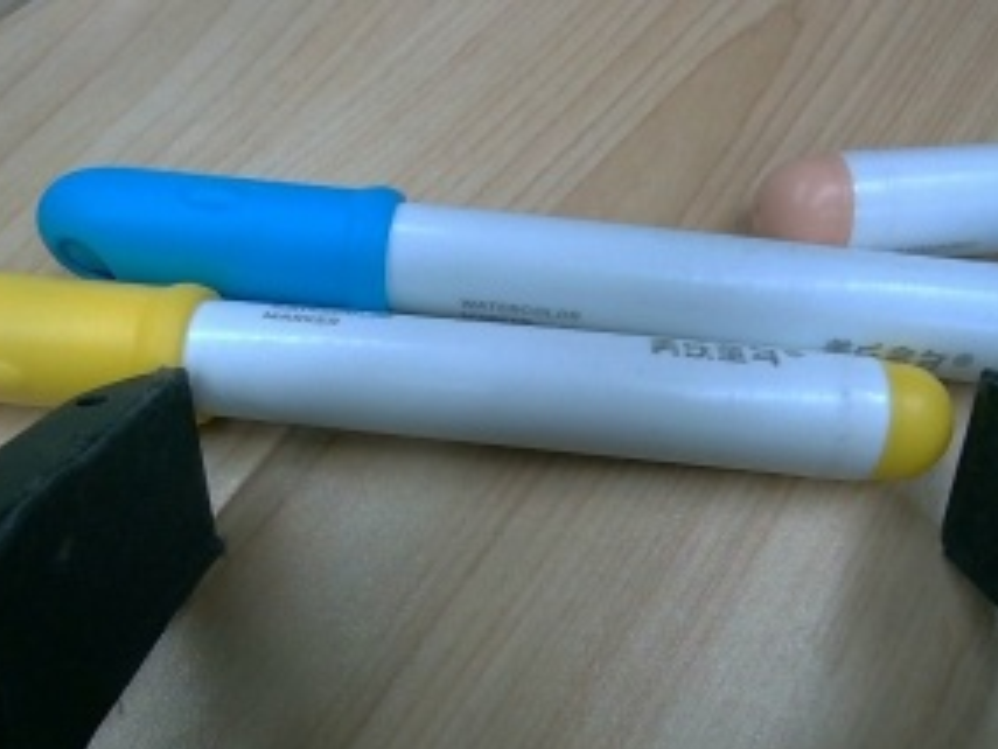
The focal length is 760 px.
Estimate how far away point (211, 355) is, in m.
0.09
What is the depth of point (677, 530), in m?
0.10
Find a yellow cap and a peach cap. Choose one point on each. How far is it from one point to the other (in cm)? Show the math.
Yellow cap: at (22, 330), depth ≈ 8.8 cm
Peach cap: at (807, 201), depth ≈ 9.9 cm
Difference across the image ≈ 9.7 cm
Depth difference = 9.9 - 8.8 = 1.1 cm
Straight-line distance = √(difference across the image² + depth difference²) = √(9.7² + 1.1²) = 9.8 cm
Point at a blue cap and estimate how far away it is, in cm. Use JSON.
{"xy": [327, 246], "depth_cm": 9.3}
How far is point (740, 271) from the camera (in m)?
0.09
